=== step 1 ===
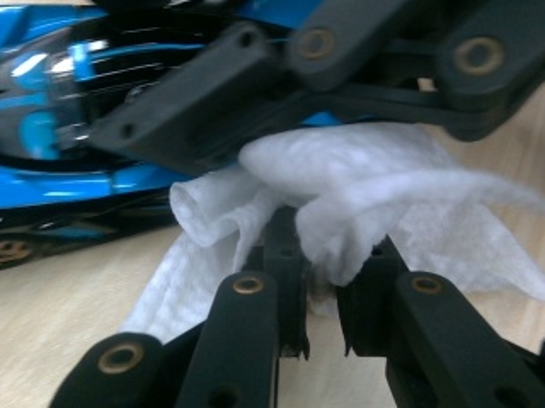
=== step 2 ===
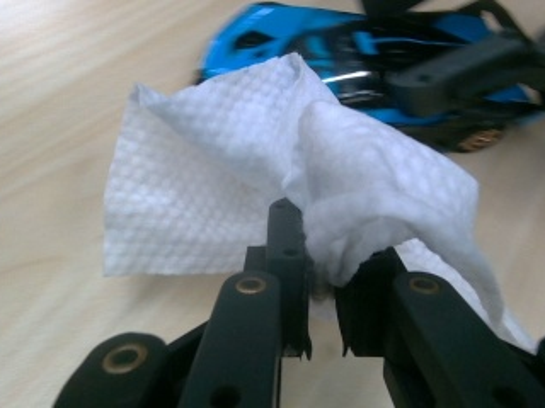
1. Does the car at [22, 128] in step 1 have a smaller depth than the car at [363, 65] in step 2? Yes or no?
Yes
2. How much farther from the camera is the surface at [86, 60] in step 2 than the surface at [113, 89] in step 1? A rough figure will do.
0.07 meters
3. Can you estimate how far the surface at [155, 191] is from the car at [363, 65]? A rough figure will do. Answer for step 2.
0.09 meters
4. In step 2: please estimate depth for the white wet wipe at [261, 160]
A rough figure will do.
0.09 meters
